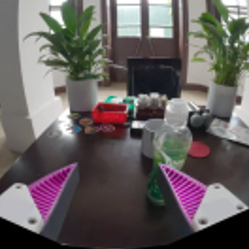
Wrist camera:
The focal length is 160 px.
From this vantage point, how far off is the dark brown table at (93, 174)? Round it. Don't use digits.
Forty-three centimetres.
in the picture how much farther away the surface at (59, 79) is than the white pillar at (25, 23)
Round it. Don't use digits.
Two hundred twenty-three centimetres.
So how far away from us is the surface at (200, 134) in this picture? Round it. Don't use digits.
Fifty-eight centimetres.
